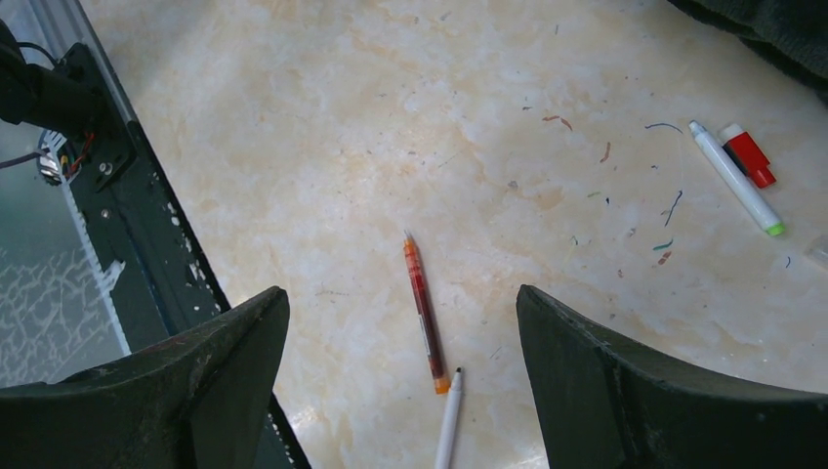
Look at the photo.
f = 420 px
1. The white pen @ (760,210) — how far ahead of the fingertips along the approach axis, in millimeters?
I'd say 90 mm.
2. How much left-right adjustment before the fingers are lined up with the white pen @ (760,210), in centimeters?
20.8 cm to the right, approximately.
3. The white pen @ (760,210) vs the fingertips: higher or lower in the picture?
The white pen @ (760,210) is higher in the picture.
